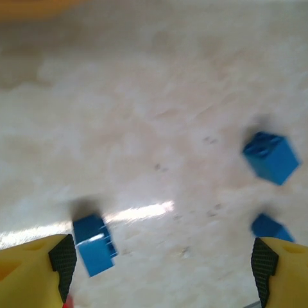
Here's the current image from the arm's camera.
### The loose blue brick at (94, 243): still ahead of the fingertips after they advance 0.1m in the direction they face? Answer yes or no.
no

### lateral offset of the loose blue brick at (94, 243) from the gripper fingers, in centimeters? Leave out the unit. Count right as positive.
-4.9

